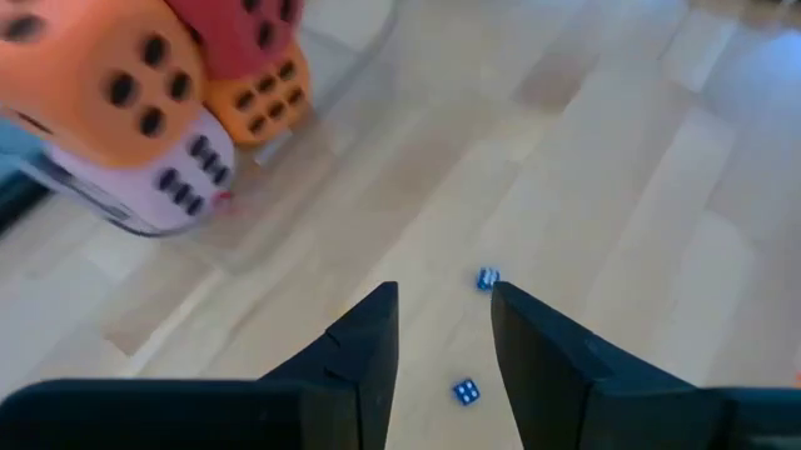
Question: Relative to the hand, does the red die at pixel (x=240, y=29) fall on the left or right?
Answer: Left.

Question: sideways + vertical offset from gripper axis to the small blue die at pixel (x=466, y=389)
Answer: 3.2 cm right, 14.1 cm down.

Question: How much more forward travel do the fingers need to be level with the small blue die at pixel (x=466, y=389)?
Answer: 12.4 cm.

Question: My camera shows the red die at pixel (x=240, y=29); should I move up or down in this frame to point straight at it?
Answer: Up.

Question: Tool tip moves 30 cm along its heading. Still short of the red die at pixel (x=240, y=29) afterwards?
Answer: Nope.

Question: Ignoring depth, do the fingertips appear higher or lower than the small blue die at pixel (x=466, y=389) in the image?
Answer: Higher.

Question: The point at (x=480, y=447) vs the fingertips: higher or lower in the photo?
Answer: Lower.

